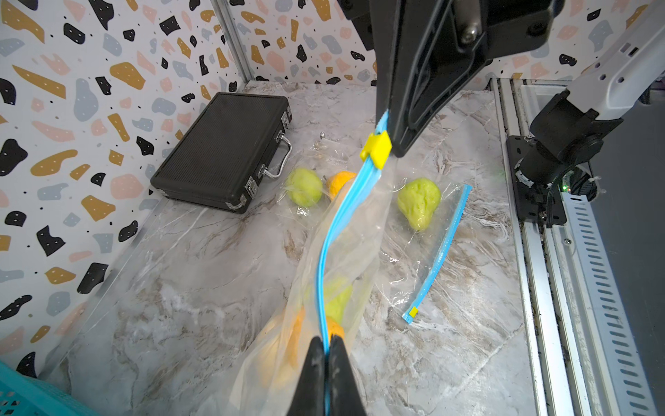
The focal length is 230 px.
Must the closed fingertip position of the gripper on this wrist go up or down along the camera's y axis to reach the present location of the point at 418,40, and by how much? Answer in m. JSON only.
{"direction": "up", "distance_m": 0.122}

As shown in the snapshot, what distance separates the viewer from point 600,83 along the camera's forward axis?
0.991ft

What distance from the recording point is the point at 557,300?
0.35m

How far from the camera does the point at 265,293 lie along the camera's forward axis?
0.40 m

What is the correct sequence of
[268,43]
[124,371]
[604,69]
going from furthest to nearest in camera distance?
[268,43], [124,371], [604,69]

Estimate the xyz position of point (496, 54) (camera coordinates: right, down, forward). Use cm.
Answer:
(9.3, -8.4, 12.9)

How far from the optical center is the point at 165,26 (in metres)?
0.52

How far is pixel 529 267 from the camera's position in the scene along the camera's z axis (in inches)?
15.08

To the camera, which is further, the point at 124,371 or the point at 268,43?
the point at 268,43

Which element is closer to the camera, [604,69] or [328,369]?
[328,369]

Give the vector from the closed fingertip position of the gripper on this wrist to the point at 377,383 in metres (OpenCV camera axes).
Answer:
(0.068, 0.167, 0.228)

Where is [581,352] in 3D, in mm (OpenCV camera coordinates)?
(343, 172, 316)

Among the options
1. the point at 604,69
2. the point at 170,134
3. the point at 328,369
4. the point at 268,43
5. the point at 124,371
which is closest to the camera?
the point at 328,369

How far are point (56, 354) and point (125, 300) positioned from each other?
121 millimetres

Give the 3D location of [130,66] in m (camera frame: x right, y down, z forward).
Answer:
(-0.393, -0.280, 0.465)

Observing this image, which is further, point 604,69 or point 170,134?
point 170,134

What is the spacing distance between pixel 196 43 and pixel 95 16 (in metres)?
0.22

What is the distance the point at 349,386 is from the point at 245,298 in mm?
375

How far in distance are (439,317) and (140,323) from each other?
1.617 ft

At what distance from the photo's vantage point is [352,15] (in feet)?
0.45

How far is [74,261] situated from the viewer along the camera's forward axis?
0.42 metres

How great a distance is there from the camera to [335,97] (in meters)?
0.66

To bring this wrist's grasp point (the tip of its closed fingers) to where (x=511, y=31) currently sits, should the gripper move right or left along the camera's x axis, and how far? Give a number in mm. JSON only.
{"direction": "right", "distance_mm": 94}

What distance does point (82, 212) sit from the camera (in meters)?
0.42

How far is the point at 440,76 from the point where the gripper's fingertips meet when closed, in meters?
0.15

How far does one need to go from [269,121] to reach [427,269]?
17.23 inches

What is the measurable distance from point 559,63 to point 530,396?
2.262ft
